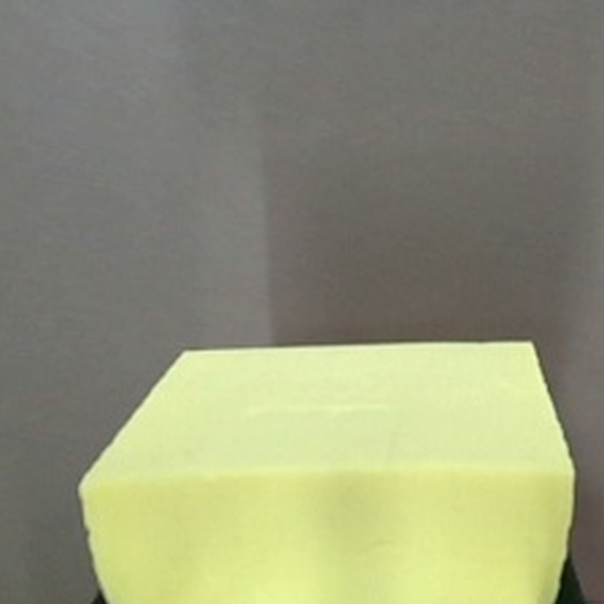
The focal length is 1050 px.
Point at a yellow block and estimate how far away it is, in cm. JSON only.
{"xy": [333, 527], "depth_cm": 12.9}
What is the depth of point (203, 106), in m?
0.231
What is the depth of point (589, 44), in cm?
23.2
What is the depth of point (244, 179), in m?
0.233
